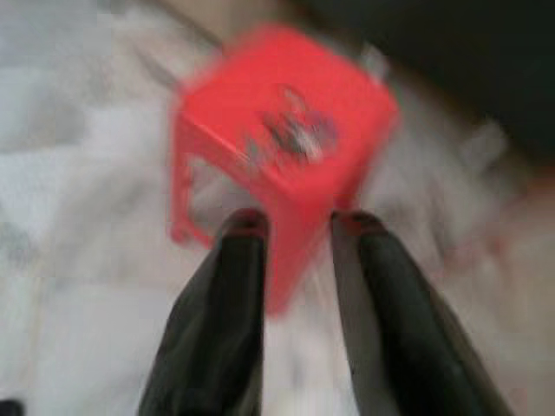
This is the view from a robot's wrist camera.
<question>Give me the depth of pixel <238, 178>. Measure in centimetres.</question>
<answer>47.1 cm</answer>
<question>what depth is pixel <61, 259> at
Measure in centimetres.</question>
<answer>78.4 cm</answer>
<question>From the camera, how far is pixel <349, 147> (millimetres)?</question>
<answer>487 mm</answer>
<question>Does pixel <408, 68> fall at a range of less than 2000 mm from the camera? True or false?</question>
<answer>true</answer>
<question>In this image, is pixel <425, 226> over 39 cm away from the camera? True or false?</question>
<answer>true</answer>
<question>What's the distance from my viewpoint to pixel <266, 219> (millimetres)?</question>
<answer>90 mm</answer>
